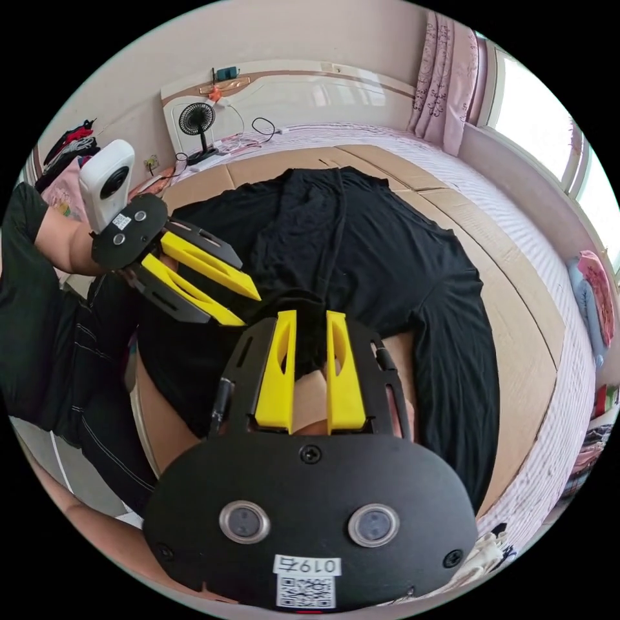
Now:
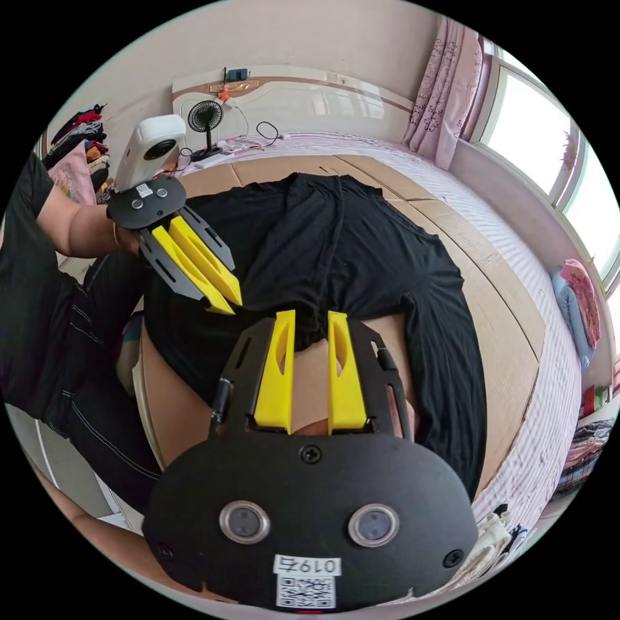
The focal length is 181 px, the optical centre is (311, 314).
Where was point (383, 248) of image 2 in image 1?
[390, 251]
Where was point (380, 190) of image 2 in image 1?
[385, 180]
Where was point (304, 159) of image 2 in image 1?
[303, 152]
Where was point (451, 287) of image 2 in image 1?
[469, 293]
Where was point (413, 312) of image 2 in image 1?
[424, 330]
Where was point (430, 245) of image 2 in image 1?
[444, 242]
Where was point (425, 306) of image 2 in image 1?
[438, 320]
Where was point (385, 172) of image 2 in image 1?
[391, 160]
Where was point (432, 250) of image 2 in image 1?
[446, 248]
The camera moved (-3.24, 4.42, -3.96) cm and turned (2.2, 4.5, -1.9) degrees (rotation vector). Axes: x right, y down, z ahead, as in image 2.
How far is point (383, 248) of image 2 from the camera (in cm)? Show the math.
Match in image 1: (390, 251)
Lens distortion: too large to triangulate
Depth ≈ 40.1 cm
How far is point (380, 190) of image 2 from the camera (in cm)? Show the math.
Match in image 1: (385, 180)
Lens distortion: too large to triangulate
Depth ≈ 56.8 cm
